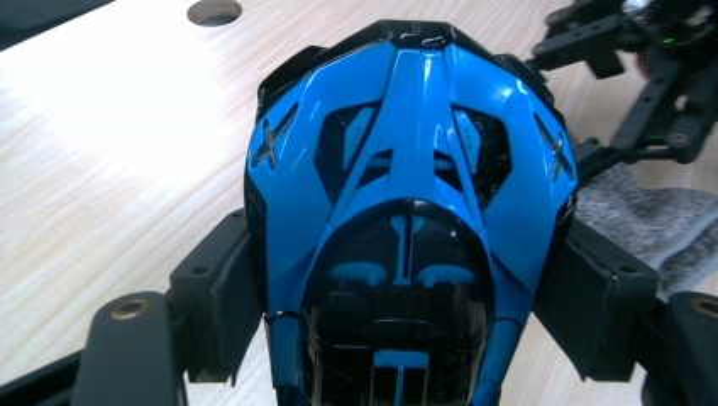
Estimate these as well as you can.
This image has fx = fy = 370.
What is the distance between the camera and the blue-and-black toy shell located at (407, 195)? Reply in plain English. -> From the viewpoint of this photo, the blue-and-black toy shell located at (407, 195) is 6.5 centimetres away.
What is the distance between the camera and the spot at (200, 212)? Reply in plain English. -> From the viewpoint of this photo, the spot at (200, 212) is 22.4 centimetres away.
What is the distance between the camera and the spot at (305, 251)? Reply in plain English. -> From the viewpoint of this photo, the spot at (305, 251) is 7.1 centimetres away.
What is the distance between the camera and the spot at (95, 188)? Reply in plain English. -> From the viewpoint of this photo, the spot at (95, 188) is 22.9 centimetres away.
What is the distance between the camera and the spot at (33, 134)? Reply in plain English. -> From the viewpoint of this photo, the spot at (33, 134) is 25.1 centimetres away.
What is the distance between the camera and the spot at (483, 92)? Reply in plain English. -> From the viewpoint of this photo, the spot at (483, 92) is 6.2 centimetres away.
